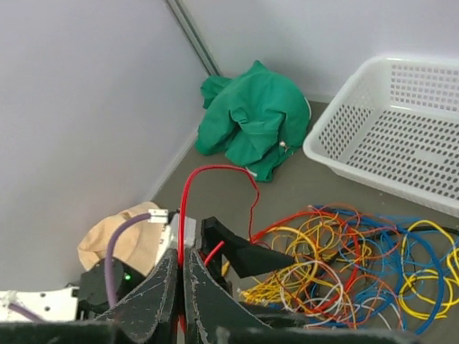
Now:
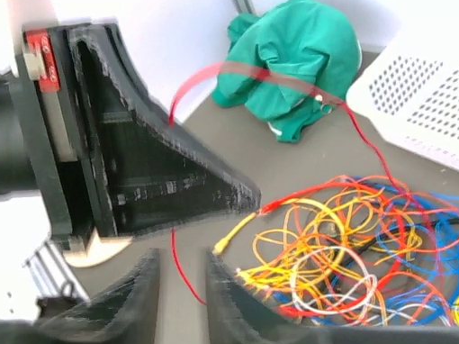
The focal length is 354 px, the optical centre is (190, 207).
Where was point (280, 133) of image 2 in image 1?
[256, 175]
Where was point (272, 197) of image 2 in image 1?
[258, 228]
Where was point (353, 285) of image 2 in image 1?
[328, 290]
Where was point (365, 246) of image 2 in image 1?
[332, 258]
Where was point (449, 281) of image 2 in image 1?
[393, 277]
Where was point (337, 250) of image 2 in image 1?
[312, 264]
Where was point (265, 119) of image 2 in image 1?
[243, 165]
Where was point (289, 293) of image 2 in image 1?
[280, 302]
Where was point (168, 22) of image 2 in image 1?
[152, 90]
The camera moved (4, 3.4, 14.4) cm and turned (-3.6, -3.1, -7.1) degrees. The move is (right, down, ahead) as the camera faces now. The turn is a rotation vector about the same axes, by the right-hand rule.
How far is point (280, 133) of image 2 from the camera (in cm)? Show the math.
In image 1: (256, 175)
Lens distortion: small
With the camera's turn undone = (256, 175) rotated by (3.6, 3.1, 7.1) degrees = (281, 162)
Shift in y = 162 − 133 = 29 px
Pixels from centre = 162 − 207 = -45 px
Depth = (focal length × move down − pixels from centre × move ahead) / shift = (354 × 3.4 − (-45) × 14.4) / 29 = (1203.6 − (-648)) / 29 = 1851.6 / 29 = 63.8 cm
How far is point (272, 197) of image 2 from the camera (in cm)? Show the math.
In image 1: (258, 228)
Lens distortion: small
With the camera's turn undone = (258, 228) rotated by (3.6, 3.1, 7.1) degrees = (276, 215)
Shift in y = 215 − 197 = 18 px
Pixels from centre = 215 − 207 = 8 px
Depth = (focal length × move down − pixels from centre × move ahead) / shift = (354 × 3.4 − 8 × 14.4) / 18 = (1203.6 − 115.2) / 18 = 1088.4 / 18 = 60.5 cm
